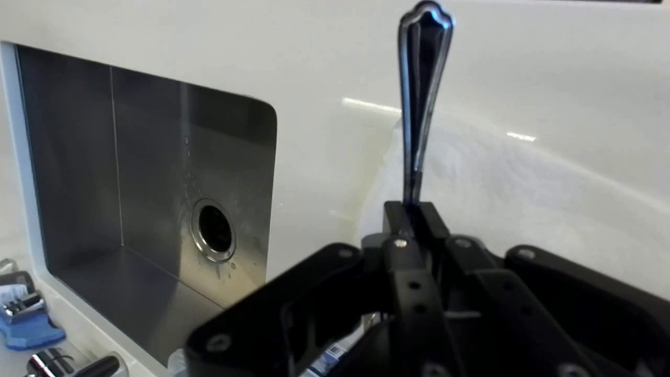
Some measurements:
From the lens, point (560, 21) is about 204 millimeters away.
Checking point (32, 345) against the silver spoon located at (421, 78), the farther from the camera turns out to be point (32, 345).
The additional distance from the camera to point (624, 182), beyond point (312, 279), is 94 millimeters.
